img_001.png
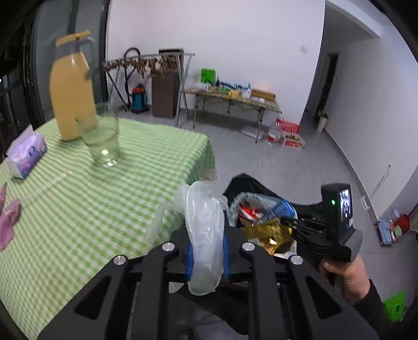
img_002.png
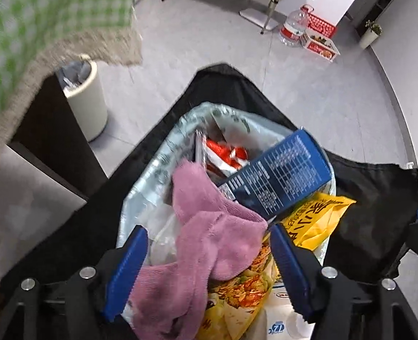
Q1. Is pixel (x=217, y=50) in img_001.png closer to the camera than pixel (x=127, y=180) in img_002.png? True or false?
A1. False

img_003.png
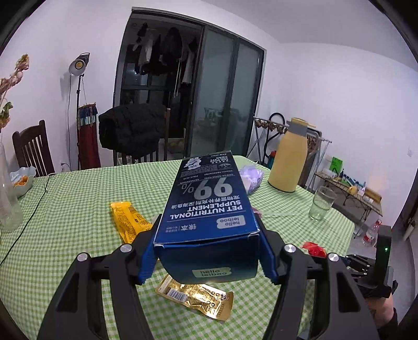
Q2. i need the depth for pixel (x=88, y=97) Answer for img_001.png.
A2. 31.1 centimeters

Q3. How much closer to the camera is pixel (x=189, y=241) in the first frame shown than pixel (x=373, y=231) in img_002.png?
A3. 18.4 centimeters

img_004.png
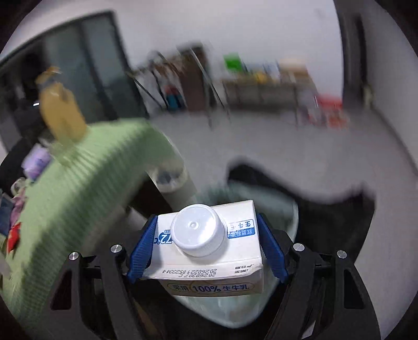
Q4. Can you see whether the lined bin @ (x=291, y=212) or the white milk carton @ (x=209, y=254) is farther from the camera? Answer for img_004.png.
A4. The lined bin

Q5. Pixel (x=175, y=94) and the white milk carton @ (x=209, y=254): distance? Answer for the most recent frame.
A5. 267.6 centimeters

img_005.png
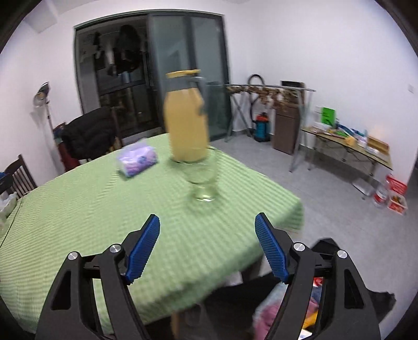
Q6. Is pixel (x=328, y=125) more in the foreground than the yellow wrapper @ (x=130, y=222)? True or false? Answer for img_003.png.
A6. False

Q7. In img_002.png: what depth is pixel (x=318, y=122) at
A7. 115.1 centimeters

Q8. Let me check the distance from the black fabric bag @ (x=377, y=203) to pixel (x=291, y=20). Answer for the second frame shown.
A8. 161.2 centimeters

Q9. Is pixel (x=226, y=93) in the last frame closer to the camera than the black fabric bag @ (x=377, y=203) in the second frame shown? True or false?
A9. False

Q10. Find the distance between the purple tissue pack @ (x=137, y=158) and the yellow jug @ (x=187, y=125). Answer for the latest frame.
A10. 19.9 centimeters

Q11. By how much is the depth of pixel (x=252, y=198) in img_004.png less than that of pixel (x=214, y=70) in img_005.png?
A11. 187.1 centimeters

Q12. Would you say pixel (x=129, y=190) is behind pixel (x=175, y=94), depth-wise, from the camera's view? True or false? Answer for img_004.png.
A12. False

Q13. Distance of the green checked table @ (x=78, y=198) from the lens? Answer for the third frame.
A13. 38.4 centimeters

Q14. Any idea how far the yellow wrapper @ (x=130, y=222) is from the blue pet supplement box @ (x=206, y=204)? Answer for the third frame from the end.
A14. 28.6 centimeters

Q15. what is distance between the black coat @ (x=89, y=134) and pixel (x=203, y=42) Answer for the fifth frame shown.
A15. 213.1 centimeters

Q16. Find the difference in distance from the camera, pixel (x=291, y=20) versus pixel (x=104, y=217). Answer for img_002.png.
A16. 102.0 centimeters

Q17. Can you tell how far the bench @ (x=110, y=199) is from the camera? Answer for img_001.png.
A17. 21.3 centimeters

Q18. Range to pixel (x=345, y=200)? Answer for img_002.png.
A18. 18.6 centimeters

